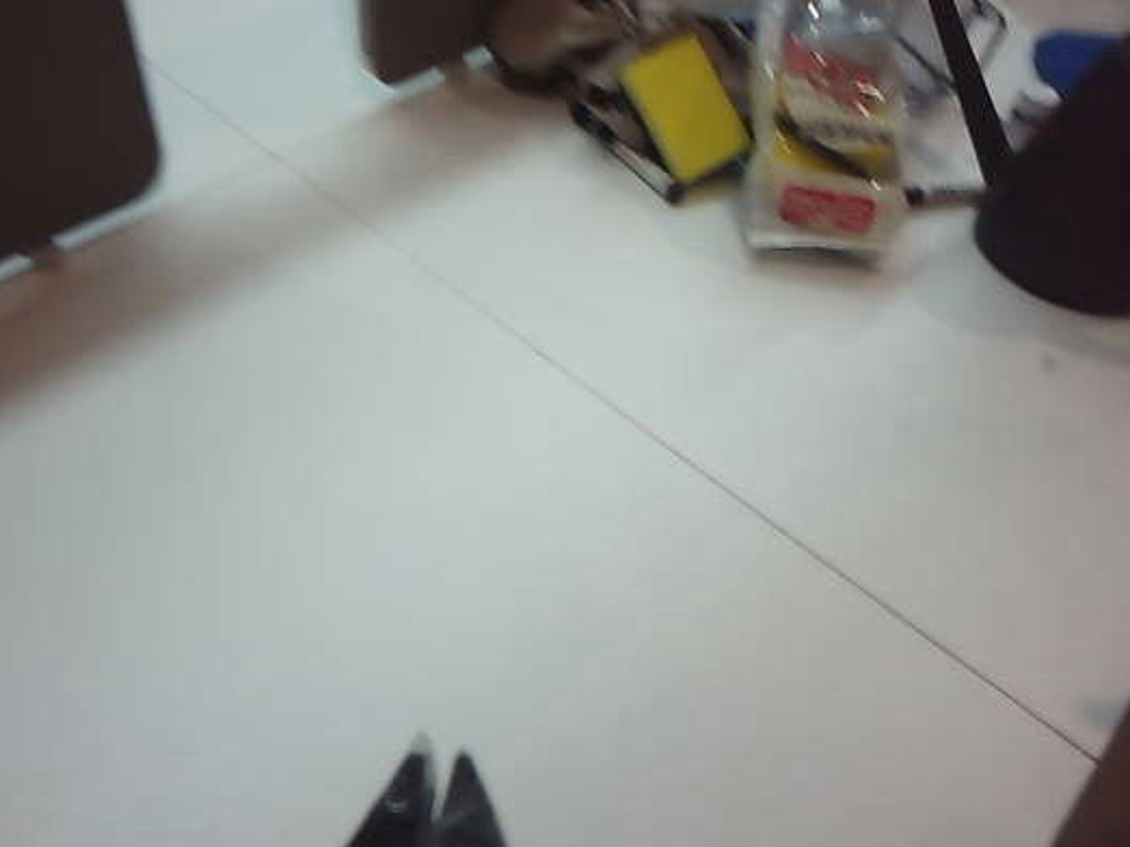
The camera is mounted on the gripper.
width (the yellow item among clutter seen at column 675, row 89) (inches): 3
